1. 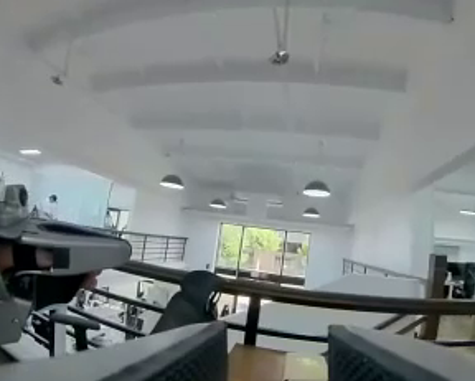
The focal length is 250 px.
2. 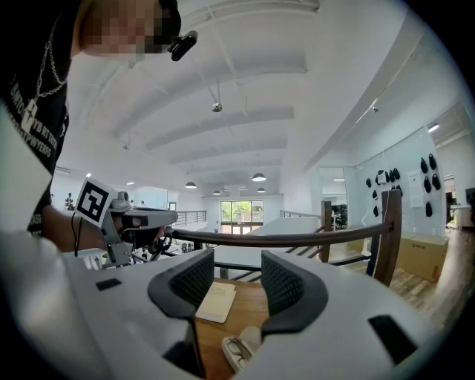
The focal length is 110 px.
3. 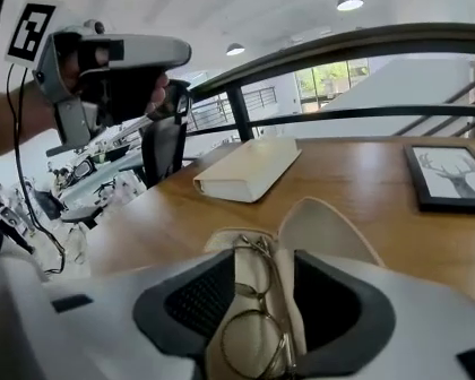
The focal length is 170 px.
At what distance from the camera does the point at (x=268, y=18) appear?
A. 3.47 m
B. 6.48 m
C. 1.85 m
A
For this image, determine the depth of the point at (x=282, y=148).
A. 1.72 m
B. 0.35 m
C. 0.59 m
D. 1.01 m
B
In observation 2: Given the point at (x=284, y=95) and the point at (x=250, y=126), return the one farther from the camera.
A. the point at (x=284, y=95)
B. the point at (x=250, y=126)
B
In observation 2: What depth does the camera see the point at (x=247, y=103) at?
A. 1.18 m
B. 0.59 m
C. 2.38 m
C
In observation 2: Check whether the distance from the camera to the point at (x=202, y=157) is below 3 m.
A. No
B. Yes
A
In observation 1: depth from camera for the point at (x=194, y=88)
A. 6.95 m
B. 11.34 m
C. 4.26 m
C
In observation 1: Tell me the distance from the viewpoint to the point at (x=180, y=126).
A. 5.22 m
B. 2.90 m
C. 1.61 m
A
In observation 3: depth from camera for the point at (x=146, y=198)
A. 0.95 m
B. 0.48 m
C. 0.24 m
B
